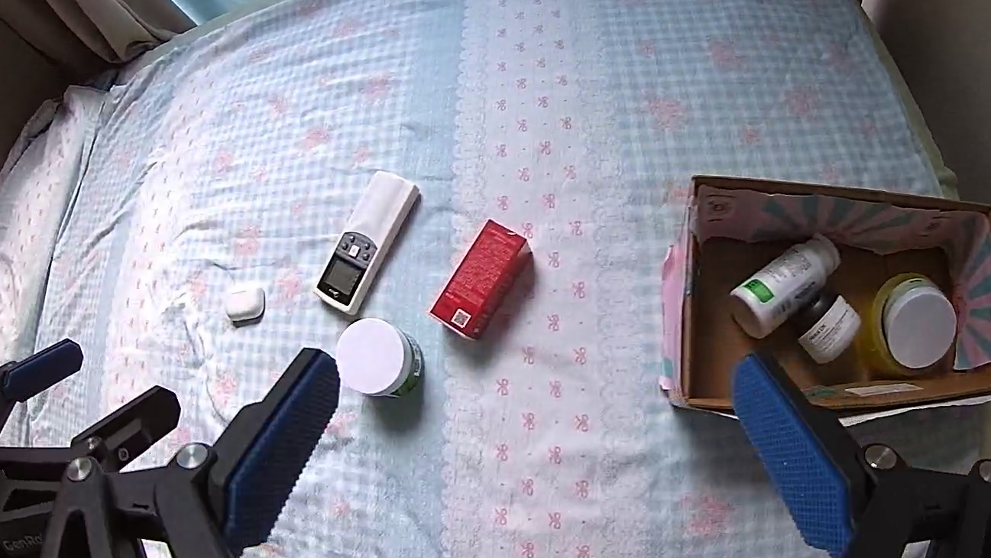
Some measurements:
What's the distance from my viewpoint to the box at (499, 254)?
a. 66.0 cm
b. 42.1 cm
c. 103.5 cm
b.
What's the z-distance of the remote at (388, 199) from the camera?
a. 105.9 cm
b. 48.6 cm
b.
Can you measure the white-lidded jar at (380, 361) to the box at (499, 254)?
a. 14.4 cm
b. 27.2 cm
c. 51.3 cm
a.
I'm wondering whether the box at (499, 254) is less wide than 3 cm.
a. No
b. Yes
a.
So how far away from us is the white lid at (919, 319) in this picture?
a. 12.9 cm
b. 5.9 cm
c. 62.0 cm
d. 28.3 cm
d.
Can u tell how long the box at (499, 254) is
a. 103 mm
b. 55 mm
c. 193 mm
a.
